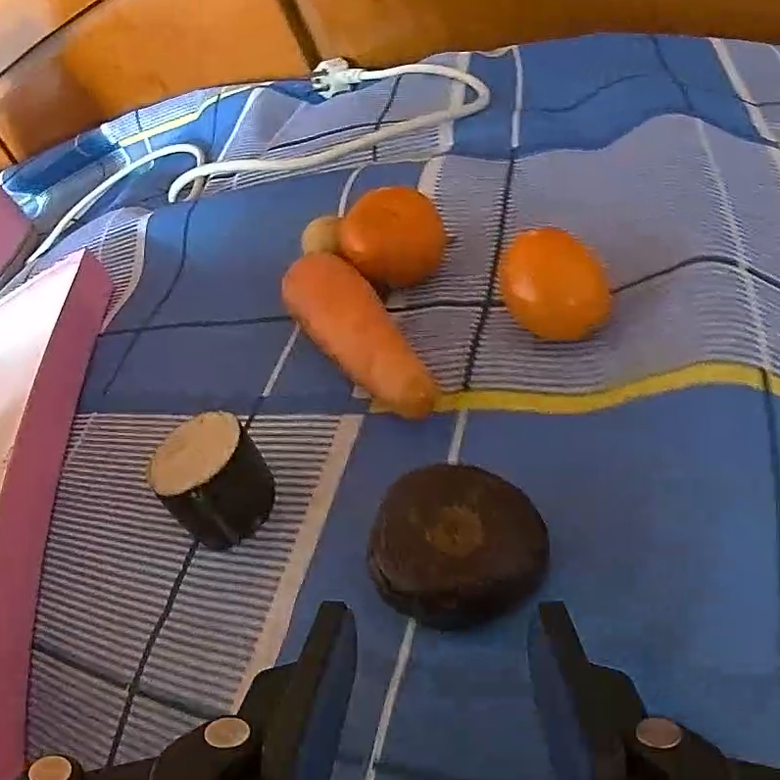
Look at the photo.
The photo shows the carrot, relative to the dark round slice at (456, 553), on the left.
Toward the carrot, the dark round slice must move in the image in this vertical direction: up.
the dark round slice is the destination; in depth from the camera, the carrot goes closer
